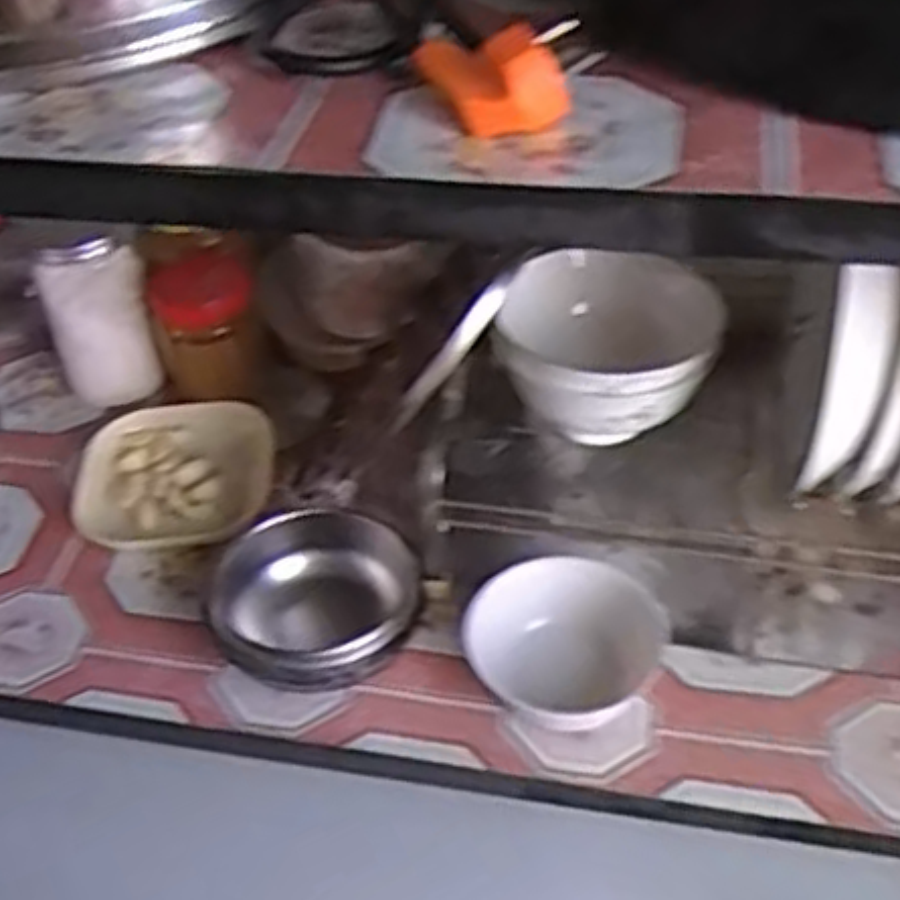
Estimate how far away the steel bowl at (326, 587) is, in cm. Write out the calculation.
Edge pixels: (205, 595), (423, 595)
True size ~ 13.1 cm
Size in pixels = 423 - 205 = 218 px
Focal length ~ 1180 px
Distance from the camera = focal length * true size / size in pixels = 1180 * 13.1 / 218 = 70.9 cm
